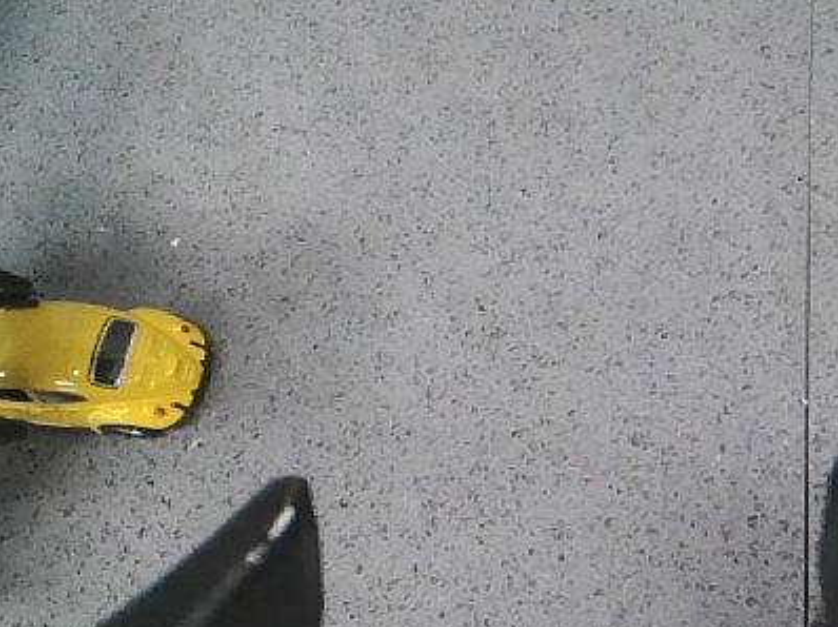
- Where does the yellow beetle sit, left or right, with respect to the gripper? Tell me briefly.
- Easy: left.
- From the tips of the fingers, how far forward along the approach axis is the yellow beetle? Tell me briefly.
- 23.2 centimeters forward.
